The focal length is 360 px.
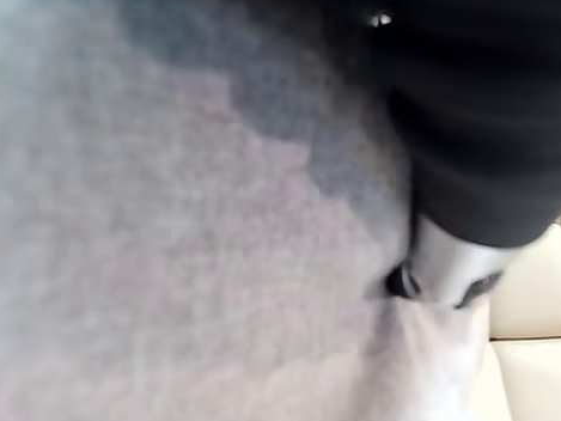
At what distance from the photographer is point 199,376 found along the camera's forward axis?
0.113 meters

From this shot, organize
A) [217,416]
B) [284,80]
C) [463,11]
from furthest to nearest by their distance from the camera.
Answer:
1. [217,416]
2. [284,80]
3. [463,11]

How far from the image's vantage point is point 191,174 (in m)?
0.077

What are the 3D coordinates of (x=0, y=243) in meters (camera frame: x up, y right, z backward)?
(-0.006, -0.048, -0.071)

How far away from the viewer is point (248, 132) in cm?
7.8

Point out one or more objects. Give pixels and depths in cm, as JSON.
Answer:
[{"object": "grey cloth", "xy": [152, 251], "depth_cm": 9.0}]

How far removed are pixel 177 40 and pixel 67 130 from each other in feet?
0.127

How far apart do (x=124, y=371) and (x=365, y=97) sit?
0.291 feet

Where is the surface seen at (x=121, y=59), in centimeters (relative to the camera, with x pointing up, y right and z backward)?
(3.4, -3.5, -8.6)

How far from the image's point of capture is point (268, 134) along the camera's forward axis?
0.258 ft

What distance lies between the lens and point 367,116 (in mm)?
82

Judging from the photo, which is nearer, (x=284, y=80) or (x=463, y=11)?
(x=463, y=11)

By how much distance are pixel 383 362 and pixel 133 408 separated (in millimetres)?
67

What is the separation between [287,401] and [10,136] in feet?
0.351

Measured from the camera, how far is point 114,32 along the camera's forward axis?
0.084 m

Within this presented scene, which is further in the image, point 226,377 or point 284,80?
point 226,377

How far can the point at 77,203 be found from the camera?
0.092m

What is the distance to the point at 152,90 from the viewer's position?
0.077 m
